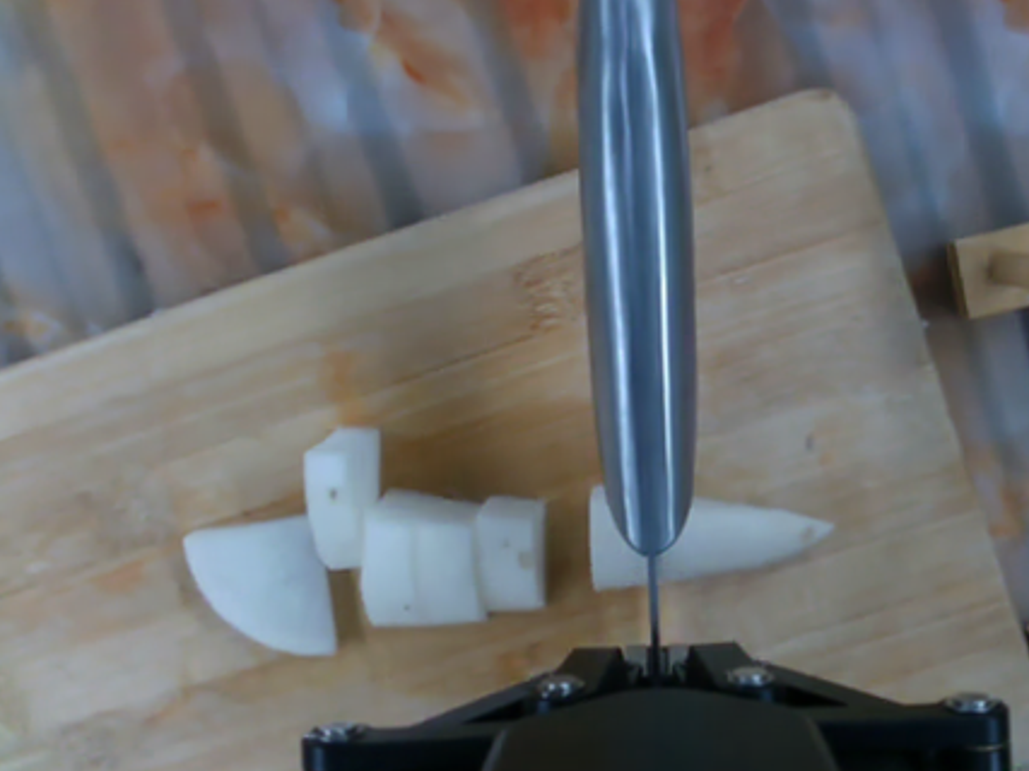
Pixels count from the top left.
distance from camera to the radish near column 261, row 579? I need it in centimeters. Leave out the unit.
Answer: 30
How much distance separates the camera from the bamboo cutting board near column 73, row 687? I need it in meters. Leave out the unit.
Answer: 0.31
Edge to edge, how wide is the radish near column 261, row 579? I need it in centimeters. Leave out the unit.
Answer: 3
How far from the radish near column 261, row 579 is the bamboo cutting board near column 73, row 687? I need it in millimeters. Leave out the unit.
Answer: 70
